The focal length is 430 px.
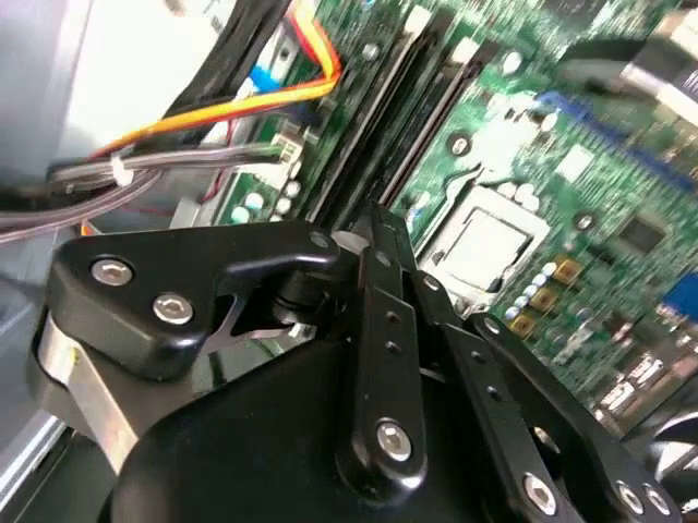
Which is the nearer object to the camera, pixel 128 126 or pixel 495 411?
pixel 495 411

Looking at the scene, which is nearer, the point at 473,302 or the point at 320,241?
the point at 320,241

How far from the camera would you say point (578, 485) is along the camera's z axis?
8.7 cm

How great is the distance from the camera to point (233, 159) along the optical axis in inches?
6.02

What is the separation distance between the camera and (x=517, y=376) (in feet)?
0.355

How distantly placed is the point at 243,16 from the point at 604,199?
17.9cm

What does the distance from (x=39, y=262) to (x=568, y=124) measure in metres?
0.228

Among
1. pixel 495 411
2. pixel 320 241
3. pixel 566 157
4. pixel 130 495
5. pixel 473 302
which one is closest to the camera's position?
pixel 130 495

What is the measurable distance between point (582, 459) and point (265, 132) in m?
0.161

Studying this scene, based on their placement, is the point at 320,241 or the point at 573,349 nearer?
the point at 320,241

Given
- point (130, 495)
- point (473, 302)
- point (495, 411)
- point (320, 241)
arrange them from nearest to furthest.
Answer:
point (130, 495) < point (495, 411) < point (320, 241) < point (473, 302)

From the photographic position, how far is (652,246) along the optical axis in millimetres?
213

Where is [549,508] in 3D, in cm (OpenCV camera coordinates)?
(3.0, 3.7, 6.3)

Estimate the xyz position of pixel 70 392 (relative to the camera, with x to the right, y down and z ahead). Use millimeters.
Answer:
(-52, 25, 80)

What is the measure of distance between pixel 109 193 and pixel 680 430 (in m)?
0.254

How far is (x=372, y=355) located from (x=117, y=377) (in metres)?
0.044

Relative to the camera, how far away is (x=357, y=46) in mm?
175

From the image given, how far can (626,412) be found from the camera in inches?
9.80

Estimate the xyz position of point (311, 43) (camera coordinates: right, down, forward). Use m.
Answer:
(-0.012, -0.070, 0.140)

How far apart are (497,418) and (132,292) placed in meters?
0.068

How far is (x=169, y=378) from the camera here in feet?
0.243

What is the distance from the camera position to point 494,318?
0.128 meters

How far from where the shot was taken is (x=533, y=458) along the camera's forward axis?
0.240 feet
